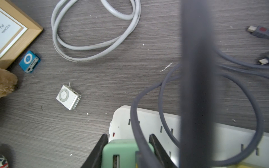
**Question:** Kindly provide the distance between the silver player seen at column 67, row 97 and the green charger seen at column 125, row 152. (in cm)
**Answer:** Looks like 14.9 centimeters.

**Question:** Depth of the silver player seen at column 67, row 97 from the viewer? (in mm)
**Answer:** Estimated at 168 millimeters.

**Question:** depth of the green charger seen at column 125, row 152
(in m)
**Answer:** 0.068 meters from the camera.

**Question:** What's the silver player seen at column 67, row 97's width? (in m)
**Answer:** Looks like 0.040 meters.

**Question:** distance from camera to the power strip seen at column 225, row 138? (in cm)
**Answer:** It's 10.7 centimeters away.

